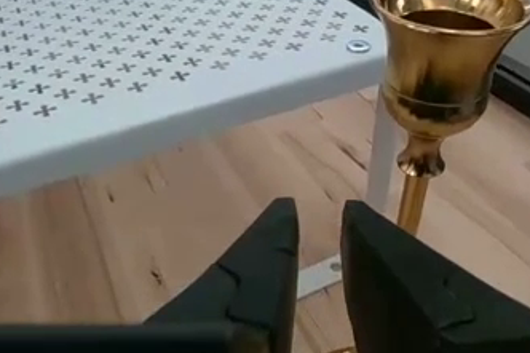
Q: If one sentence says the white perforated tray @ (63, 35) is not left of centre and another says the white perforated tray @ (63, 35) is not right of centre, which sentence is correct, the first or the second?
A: The second
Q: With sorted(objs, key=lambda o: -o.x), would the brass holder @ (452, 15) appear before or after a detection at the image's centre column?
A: Before
